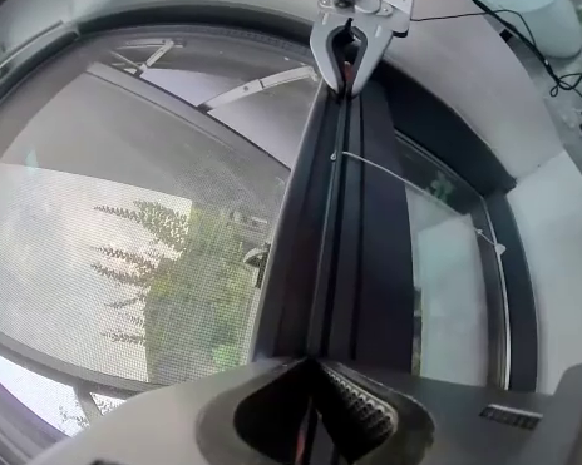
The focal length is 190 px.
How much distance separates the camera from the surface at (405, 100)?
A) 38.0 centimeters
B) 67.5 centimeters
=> A) 38.0 centimeters
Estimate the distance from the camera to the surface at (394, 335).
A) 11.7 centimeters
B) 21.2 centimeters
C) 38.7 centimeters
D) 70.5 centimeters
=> A) 11.7 centimeters
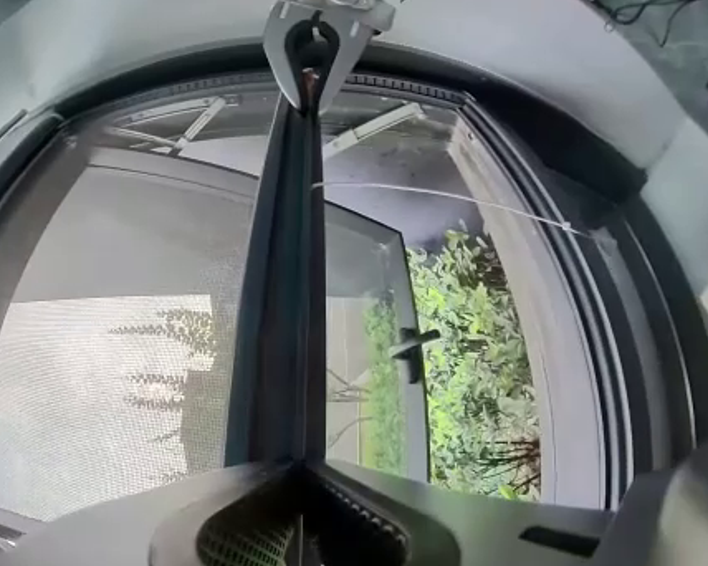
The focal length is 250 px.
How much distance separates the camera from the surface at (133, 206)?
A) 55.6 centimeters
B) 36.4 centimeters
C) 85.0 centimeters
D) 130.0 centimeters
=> B) 36.4 centimeters
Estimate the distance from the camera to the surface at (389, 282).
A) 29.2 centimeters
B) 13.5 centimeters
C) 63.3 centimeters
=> C) 63.3 centimeters
